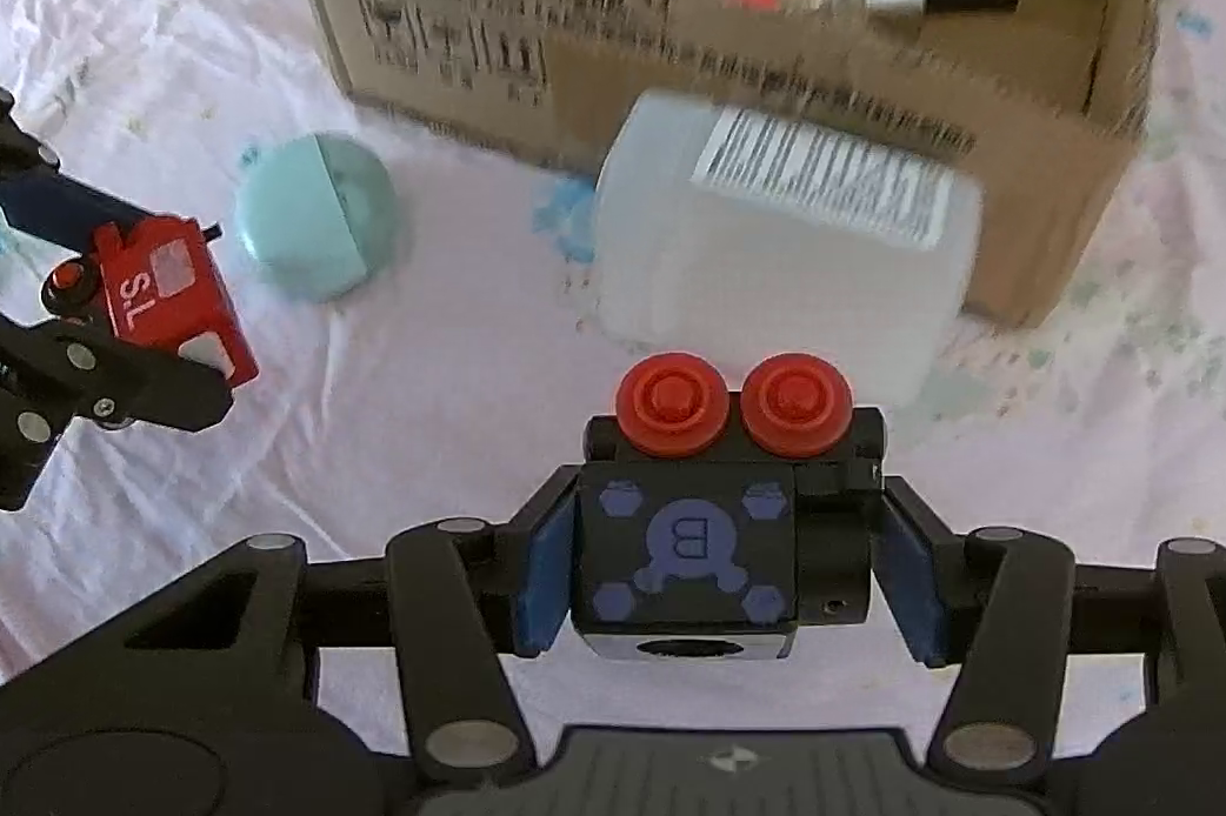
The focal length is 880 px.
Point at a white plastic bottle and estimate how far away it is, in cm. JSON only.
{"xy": [752, 238], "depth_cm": 18.9}
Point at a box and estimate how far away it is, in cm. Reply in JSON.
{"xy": [530, 52], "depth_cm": 23.1}
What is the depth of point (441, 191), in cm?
26.3
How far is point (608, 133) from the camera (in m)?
0.245
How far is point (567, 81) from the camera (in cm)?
23.5
